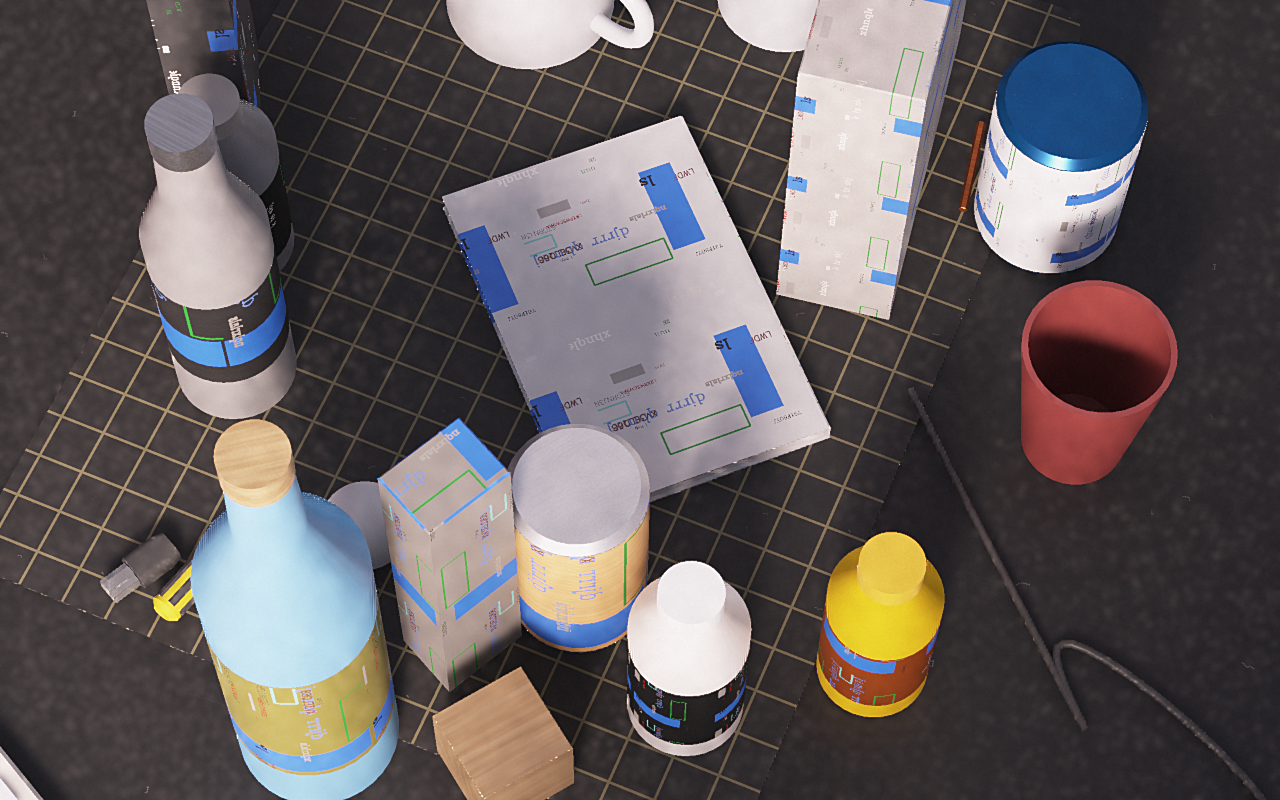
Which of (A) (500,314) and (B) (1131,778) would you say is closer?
(B) (1131,778)

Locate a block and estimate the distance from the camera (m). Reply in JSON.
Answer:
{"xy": [504, 743], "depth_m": 1.410}

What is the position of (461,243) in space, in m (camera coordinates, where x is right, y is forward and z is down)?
(-0.091, 1.580, -0.080)

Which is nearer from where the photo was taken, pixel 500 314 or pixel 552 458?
pixel 552 458

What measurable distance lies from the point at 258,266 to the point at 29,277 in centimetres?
20.0

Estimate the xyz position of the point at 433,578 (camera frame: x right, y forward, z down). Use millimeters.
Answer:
(-90, 1349, 78)

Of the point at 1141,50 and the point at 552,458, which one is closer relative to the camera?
the point at 552,458

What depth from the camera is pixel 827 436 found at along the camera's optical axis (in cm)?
153.1

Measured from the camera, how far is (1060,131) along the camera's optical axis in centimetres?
148.5

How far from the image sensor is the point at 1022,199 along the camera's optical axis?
1.517 meters

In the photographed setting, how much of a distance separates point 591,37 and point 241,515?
0.495 metres

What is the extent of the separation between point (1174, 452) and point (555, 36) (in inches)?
15.11

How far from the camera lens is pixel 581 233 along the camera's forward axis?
5.152ft

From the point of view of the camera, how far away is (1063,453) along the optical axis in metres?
1.487

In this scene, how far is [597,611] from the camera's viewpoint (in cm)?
143.4

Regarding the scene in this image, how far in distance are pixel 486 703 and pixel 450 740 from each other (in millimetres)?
24

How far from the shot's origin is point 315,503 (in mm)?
1272

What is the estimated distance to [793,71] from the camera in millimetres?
1629
